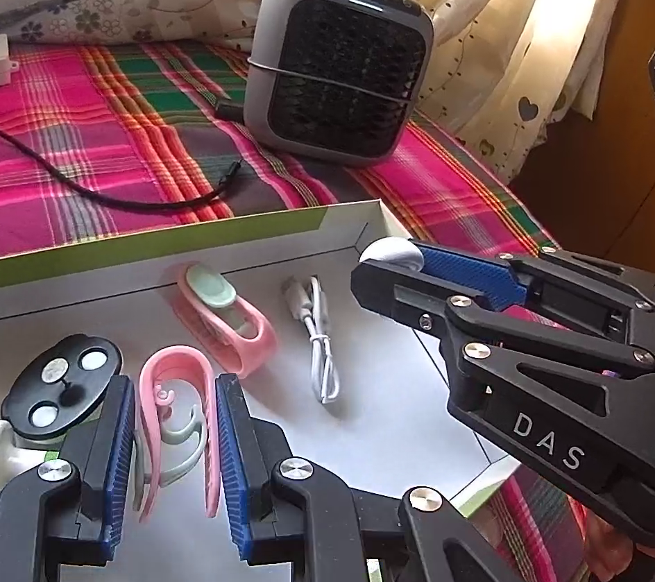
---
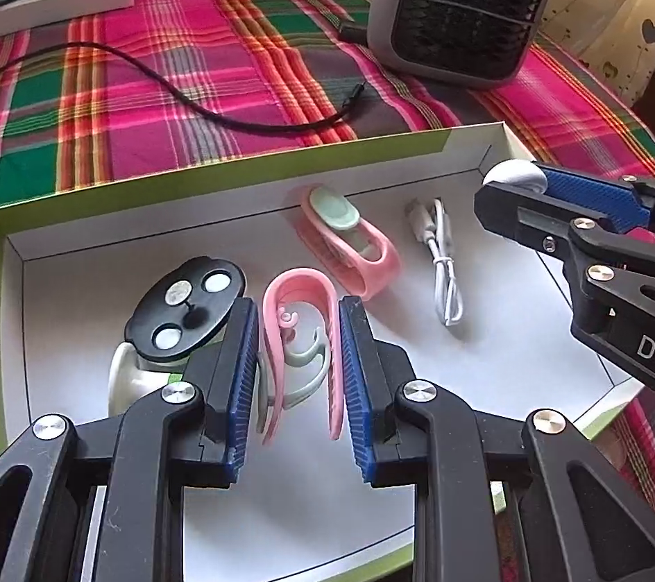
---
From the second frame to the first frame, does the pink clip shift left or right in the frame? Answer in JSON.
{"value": "left"}
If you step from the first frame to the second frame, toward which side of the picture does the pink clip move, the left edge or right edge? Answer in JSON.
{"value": "right edge"}
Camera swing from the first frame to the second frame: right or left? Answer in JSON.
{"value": "left"}
